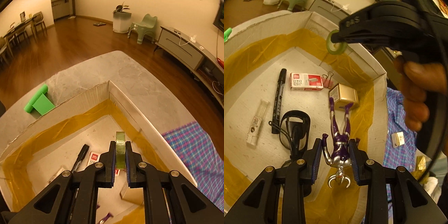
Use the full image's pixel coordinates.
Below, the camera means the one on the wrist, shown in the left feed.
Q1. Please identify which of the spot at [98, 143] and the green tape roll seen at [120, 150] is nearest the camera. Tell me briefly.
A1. The green tape roll seen at [120, 150], I think.

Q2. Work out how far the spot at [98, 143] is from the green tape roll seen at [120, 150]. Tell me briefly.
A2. ~14.3 cm

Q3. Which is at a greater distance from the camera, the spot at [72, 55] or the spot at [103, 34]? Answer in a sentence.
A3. The farther one is the spot at [103, 34].

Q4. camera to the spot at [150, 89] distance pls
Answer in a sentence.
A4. It's about 32.2 cm away.

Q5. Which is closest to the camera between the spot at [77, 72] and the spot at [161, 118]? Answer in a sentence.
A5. The spot at [161, 118] is closest.

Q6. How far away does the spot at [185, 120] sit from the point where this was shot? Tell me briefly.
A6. Depth: 26.8 cm.

